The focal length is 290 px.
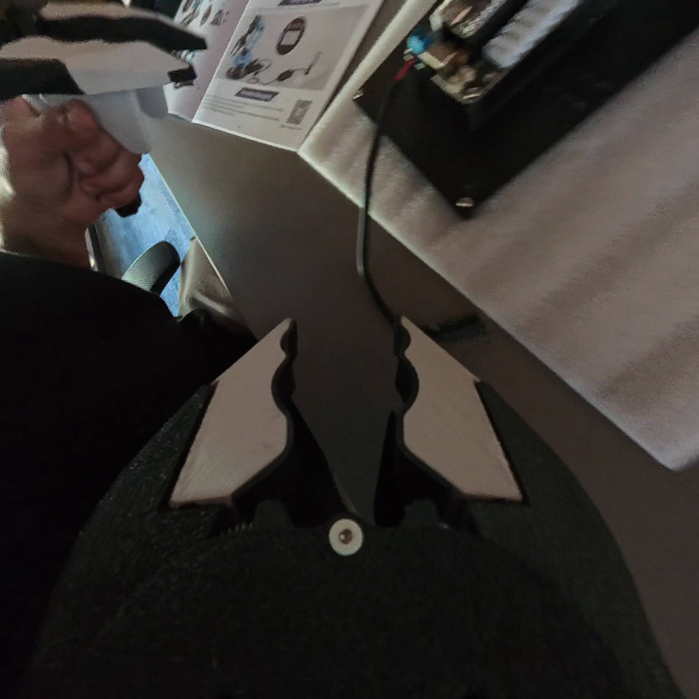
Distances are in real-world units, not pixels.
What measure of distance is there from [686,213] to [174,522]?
188 mm

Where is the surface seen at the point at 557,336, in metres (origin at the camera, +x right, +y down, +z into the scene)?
(0.088, -0.005, 0.124)

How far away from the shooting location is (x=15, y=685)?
0.428 feet

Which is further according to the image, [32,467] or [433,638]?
[32,467]

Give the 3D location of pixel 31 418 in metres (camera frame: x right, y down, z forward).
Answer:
(-0.186, 0.041, 0.172)

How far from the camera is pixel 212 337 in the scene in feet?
0.892

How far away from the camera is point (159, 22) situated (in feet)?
0.598

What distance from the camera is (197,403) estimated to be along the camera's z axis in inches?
3.34

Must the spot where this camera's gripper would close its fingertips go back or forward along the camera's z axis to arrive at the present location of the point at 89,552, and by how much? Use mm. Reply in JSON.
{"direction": "back", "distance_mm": 99}

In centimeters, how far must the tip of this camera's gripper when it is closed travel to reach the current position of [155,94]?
23.9

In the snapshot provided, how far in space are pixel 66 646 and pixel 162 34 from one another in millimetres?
293

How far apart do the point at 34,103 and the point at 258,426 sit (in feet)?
0.989

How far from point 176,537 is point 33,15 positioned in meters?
0.320

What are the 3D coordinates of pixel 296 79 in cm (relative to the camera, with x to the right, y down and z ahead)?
(-4.6, -23.2, 25.3)

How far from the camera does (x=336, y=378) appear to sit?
180mm

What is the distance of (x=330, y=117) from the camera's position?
0.219 m

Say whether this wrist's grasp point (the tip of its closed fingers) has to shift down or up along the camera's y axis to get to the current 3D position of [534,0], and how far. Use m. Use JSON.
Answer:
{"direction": "up", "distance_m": 0.128}

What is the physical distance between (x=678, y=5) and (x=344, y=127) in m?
0.164

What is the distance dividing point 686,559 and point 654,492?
0.067 ft

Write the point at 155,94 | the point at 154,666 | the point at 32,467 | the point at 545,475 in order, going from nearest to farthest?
1. the point at 154,666
2. the point at 545,475
3. the point at 32,467
4. the point at 155,94

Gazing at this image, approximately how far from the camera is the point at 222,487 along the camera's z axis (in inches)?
2.50

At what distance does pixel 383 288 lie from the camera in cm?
17.4

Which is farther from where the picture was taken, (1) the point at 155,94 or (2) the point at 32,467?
(1) the point at 155,94

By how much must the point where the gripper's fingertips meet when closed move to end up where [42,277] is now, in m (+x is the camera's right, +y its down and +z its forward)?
(-0.248, -0.043, 0.085)

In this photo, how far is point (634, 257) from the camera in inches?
4.52

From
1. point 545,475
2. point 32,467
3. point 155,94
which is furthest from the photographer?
point 155,94

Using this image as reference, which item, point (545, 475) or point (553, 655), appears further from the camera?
point (545, 475)
